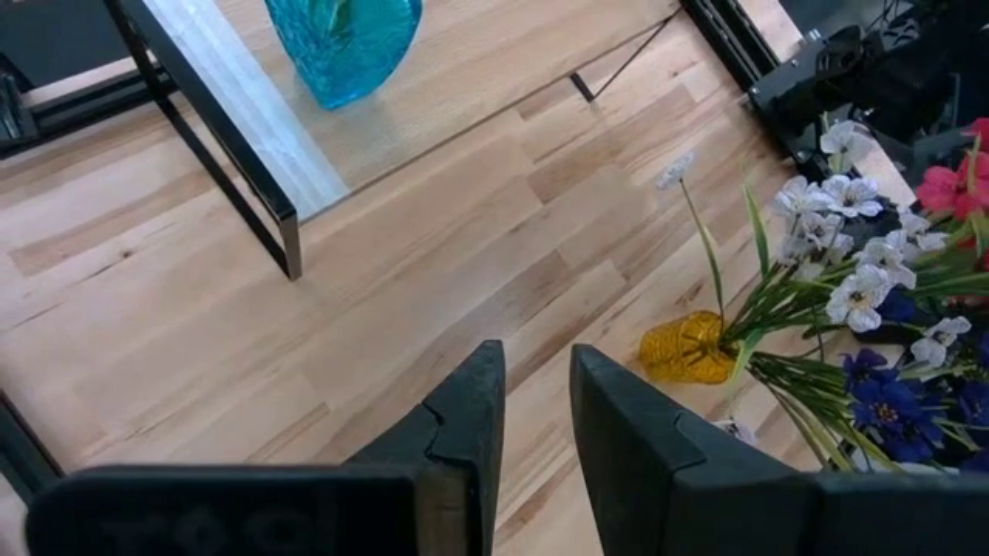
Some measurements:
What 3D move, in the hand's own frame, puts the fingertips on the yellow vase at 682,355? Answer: 173 mm right, 185 mm down, 349 mm forward
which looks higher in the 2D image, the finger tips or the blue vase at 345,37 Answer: the blue vase at 345,37
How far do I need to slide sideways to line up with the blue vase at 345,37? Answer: 96 mm left
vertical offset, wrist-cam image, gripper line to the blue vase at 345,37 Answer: 89 mm up
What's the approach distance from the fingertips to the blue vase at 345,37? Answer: 209 mm
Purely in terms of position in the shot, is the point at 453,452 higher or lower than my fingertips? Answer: lower
